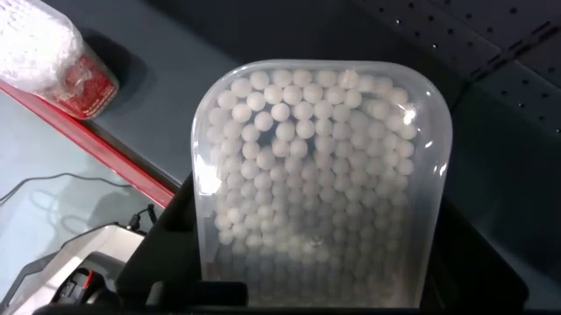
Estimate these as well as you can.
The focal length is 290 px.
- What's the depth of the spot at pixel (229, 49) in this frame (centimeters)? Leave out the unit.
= 30.1
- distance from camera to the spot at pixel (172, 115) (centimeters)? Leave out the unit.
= 27.9
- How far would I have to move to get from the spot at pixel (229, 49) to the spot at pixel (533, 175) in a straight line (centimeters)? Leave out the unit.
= 34.4
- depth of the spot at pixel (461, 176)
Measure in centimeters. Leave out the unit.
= 29.4
